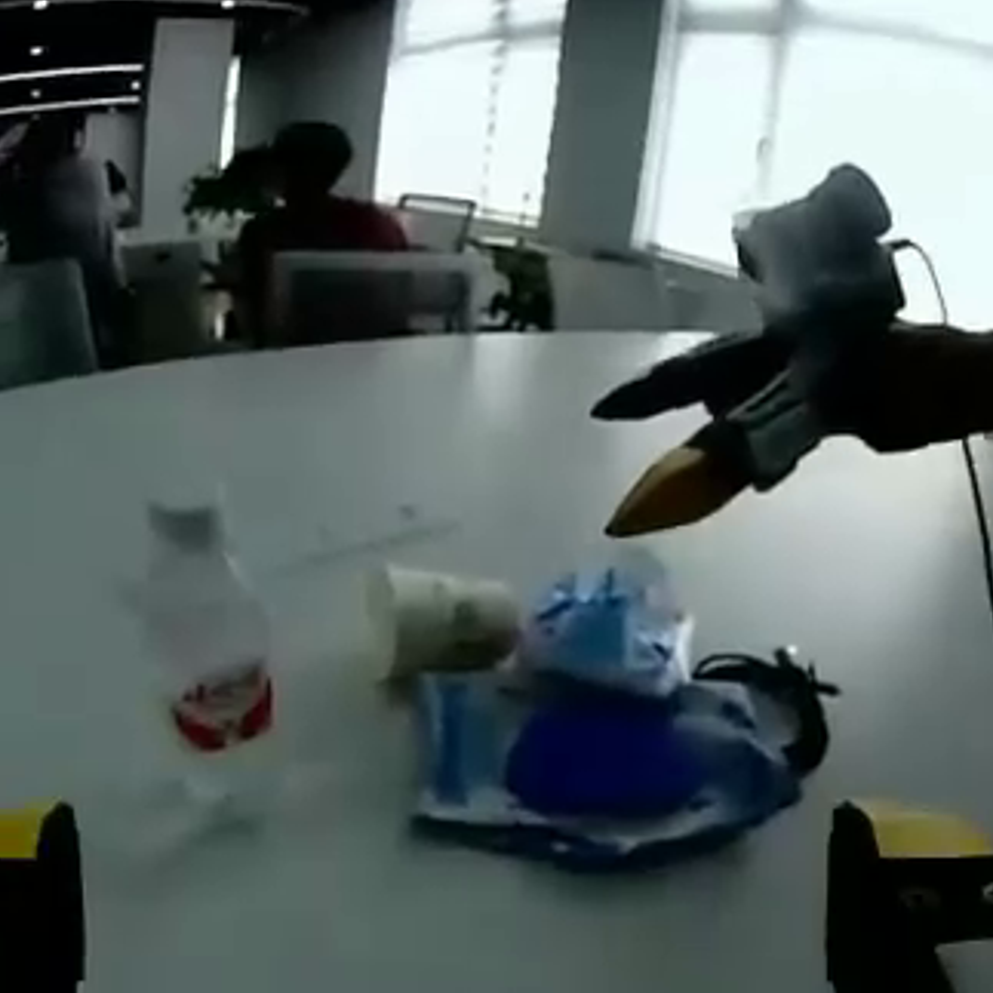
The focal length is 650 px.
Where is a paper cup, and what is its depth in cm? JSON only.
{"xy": [438, 619], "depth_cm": 39.7}
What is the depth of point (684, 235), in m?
2.727
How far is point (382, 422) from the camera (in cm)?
78.5
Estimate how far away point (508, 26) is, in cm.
307.2
